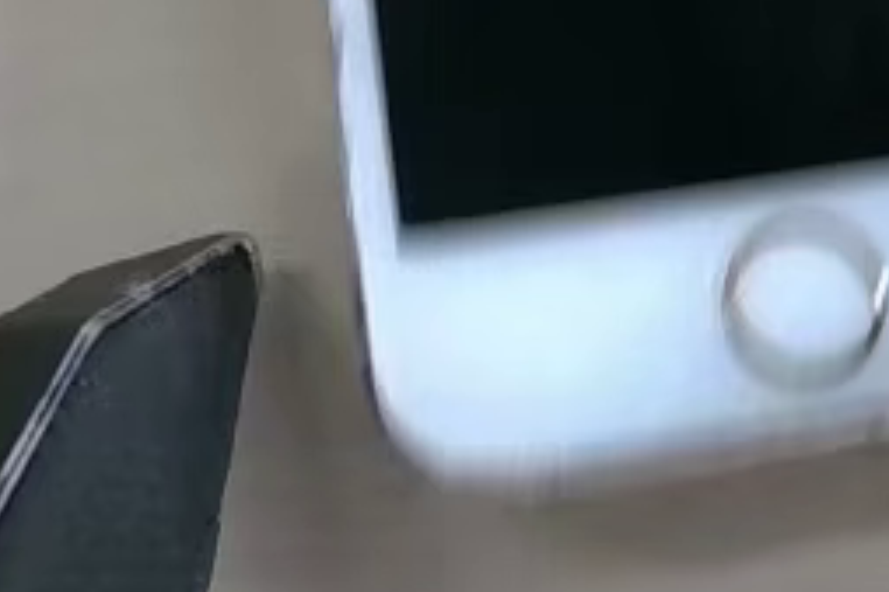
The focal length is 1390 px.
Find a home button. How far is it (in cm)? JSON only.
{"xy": [810, 281], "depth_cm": 9.1}
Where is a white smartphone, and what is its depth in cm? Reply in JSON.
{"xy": [771, 110], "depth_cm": 9.5}
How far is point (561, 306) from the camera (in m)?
0.09
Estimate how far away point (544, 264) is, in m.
0.09
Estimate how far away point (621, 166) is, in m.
0.09
